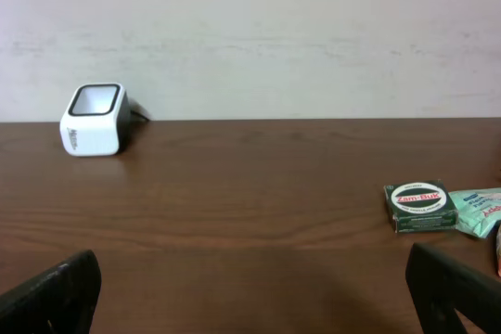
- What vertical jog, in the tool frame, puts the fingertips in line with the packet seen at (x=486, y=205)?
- 0.111 metres down
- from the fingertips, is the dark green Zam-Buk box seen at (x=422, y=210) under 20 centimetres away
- no
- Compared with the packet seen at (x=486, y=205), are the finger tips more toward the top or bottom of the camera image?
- bottom
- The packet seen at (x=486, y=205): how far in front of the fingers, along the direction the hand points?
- 0.220 metres
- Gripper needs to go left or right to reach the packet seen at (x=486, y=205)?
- right
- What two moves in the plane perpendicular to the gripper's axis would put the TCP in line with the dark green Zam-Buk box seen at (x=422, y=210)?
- 0.193 metres to the right, 0.112 metres down
